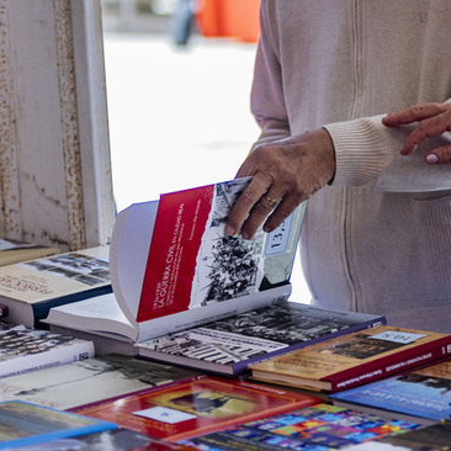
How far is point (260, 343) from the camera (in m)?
3.735
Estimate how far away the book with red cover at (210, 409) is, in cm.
354.1
